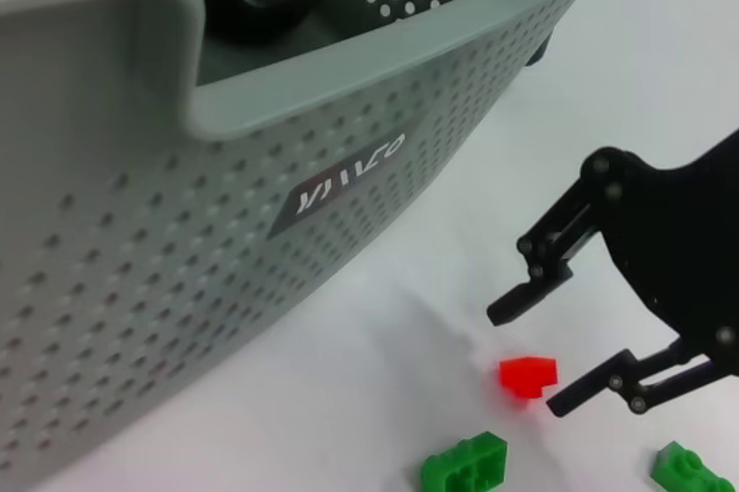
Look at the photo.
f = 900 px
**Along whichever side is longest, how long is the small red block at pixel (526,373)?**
About 0.021 meters, I think.

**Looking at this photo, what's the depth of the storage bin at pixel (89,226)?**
About 0.147 meters from the camera.

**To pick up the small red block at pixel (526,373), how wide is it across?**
Probably around 0.015 meters.

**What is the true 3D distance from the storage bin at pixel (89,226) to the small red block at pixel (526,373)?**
Roughly 0.231 meters in a straight line.

